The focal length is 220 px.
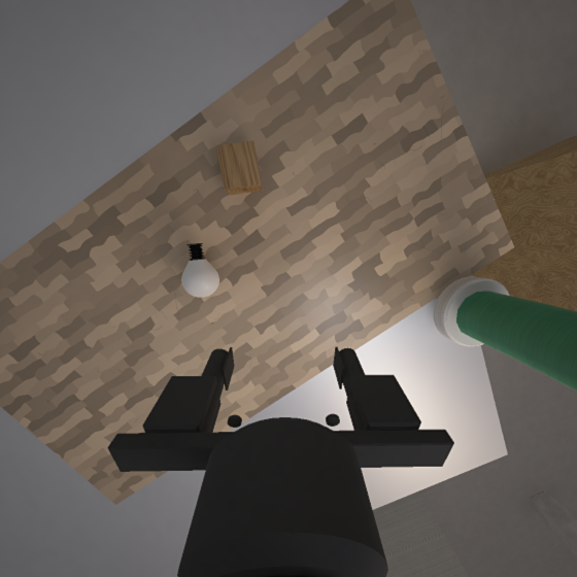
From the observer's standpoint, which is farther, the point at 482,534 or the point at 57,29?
the point at 482,534

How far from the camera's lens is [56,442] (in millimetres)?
293

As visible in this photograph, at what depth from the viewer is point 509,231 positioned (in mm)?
915

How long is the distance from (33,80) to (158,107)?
0.12 meters

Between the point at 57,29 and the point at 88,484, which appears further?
the point at 88,484

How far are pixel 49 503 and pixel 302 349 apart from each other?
41.9cm

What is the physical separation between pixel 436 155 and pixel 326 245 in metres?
0.16

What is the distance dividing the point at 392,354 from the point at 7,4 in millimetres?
542

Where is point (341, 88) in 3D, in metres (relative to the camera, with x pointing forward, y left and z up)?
(0.235, -0.056, 0.212)

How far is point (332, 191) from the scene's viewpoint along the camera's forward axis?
25.4cm

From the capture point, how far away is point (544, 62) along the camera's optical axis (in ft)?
3.45

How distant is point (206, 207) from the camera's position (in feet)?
0.82

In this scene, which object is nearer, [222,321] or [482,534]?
[222,321]

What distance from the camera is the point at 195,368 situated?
0.937ft

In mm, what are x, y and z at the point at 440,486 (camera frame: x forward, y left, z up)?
(1531, -1052, -1373)

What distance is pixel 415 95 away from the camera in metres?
0.24

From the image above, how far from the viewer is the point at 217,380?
0.11 metres
